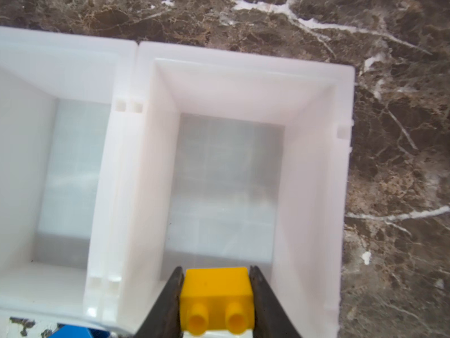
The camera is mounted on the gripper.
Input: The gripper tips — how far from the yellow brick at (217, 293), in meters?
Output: 0.024 m in a straight line.
